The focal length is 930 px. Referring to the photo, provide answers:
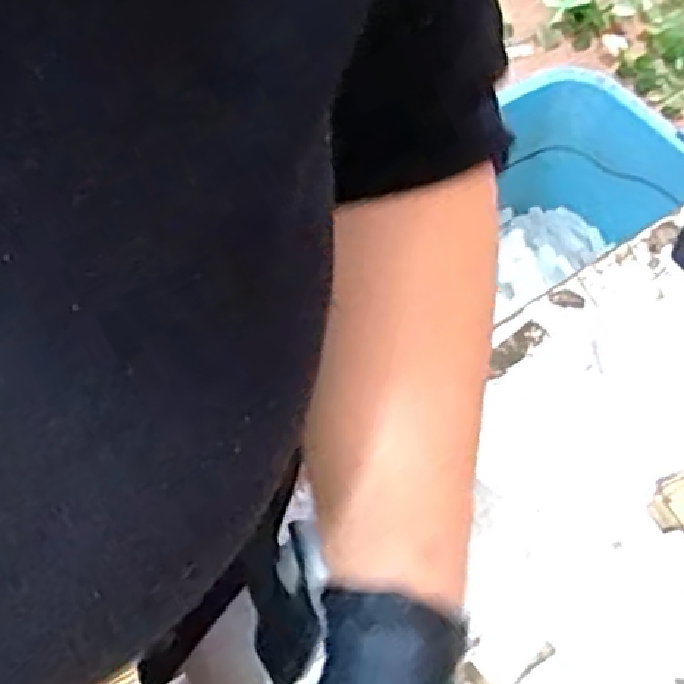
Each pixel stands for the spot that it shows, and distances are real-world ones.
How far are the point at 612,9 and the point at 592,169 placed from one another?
825 mm

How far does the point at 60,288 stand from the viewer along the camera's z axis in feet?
0.513

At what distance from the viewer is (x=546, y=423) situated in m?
0.488

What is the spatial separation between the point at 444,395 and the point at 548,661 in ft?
0.571

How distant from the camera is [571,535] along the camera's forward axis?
1.474ft

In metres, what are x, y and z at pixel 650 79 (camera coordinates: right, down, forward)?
(0.636, -0.539, 1.859)

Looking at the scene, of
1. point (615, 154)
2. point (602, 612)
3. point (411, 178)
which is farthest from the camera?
point (615, 154)

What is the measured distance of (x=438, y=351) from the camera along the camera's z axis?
0.321 meters

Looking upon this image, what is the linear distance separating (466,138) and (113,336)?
18.9cm

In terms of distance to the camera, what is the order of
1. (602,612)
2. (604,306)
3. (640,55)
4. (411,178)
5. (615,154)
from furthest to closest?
(640,55) → (615,154) → (604,306) → (602,612) → (411,178)

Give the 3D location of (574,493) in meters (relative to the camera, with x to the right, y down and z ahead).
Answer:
(0.118, 0.077, 0.467)

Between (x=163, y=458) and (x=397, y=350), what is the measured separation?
0.141 meters

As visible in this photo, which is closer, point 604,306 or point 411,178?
point 411,178

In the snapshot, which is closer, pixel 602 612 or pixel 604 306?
pixel 602 612

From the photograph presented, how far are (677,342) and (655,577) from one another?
14.1cm

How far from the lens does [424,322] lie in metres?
0.317

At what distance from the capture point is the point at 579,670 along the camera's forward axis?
0.419 metres

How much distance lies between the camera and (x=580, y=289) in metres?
0.524

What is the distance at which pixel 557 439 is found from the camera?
48.2 cm

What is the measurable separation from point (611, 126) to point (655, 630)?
41.54 inches

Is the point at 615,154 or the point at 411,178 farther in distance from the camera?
the point at 615,154

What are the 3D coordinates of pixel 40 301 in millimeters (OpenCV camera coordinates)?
(-49, -7, 156)

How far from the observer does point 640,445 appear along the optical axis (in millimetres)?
477
